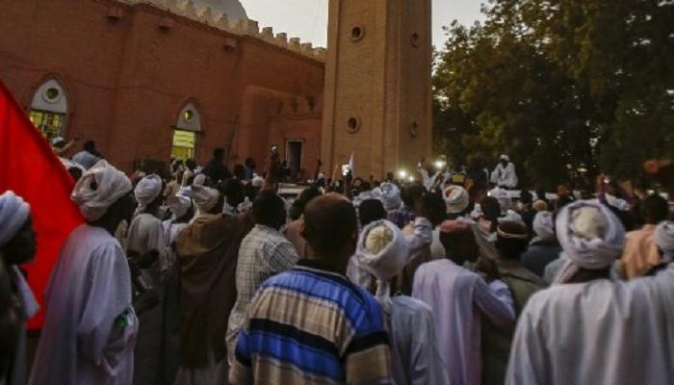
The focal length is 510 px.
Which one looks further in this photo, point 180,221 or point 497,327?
point 180,221

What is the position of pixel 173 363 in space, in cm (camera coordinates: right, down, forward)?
(-146, 153, 462)

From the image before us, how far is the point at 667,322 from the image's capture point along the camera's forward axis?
2.18 metres

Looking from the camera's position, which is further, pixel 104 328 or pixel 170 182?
pixel 170 182

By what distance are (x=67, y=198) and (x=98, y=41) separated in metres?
22.7

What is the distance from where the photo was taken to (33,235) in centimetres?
225

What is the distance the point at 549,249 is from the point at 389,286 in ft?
8.75

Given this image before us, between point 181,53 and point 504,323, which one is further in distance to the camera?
point 181,53

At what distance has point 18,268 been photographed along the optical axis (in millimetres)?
2268

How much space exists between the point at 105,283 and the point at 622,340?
2.54 metres

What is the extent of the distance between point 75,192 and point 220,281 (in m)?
1.89

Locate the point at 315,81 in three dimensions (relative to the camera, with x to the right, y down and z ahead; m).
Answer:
(-1.36, -7.00, 32.41)

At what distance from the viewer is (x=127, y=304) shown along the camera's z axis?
2922 millimetres

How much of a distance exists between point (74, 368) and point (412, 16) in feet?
77.6

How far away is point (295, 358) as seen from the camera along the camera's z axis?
201cm

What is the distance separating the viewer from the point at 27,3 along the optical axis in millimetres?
20594

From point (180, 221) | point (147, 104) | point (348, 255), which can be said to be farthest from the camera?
point (147, 104)

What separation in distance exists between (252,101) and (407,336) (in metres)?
25.9

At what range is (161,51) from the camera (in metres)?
24.5

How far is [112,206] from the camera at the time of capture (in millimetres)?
3043

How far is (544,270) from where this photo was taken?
4.40 m

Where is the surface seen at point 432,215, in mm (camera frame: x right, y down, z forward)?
(900, 213, 4836)

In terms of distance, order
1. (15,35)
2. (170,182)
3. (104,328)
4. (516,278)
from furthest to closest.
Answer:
(15,35), (170,182), (516,278), (104,328)
